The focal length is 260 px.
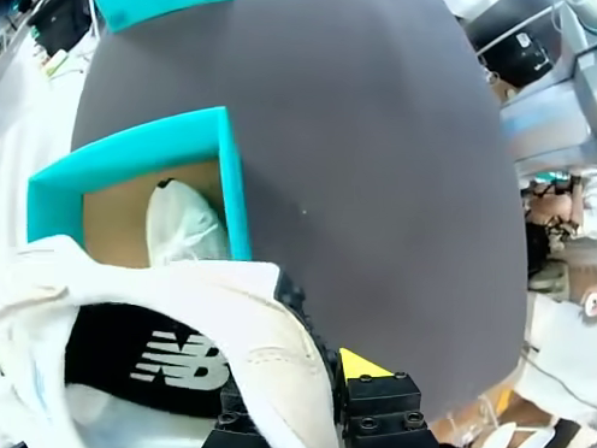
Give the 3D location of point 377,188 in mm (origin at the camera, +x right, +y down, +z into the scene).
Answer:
(126, -59, 396)

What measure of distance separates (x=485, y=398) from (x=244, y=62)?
2369 millimetres

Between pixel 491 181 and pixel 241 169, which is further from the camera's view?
pixel 491 181

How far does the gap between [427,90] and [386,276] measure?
39.4 cm

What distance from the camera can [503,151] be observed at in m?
0.461

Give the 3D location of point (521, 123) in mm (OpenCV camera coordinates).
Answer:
(769, -395, 590)

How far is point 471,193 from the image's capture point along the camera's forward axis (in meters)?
0.429

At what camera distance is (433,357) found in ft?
1.282

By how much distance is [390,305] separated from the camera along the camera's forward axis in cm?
38.5

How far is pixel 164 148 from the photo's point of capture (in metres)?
0.277

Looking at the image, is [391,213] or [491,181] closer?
[391,213]

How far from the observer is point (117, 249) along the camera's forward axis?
0.322 metres

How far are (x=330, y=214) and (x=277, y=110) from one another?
0.190 meters

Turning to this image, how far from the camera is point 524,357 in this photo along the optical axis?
20.40 inches

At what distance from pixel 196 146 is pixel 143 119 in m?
0.164

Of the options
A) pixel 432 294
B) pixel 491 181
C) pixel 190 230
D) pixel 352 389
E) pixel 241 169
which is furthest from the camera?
pixel 491 181

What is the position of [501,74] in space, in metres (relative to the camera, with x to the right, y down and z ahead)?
(1.729, -1.433, 1.426)

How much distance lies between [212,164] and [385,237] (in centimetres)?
29.1

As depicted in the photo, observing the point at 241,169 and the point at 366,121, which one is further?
the point at 366,121

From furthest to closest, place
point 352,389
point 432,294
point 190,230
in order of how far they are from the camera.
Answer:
point 432,294, point 190,230, point 352,389

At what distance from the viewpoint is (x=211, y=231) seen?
0.270 meters

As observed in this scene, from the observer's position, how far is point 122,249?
12.74 inches

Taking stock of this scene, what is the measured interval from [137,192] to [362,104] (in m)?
0.396
